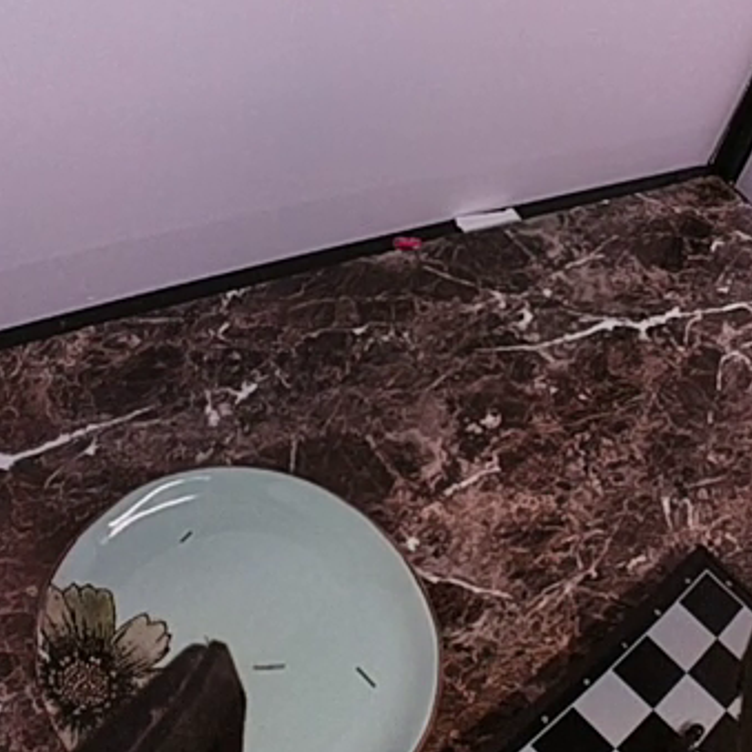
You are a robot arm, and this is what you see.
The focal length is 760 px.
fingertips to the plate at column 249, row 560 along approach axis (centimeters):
21.3
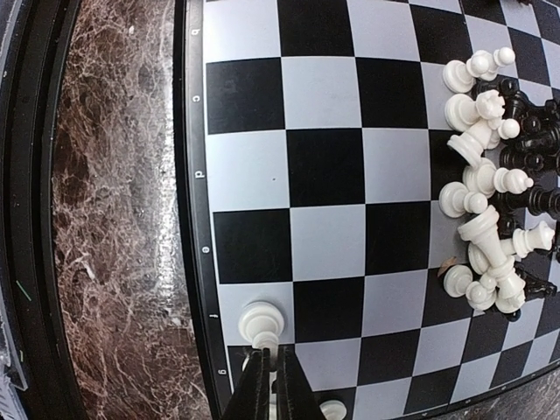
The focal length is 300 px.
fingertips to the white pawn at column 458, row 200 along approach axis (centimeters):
3.9
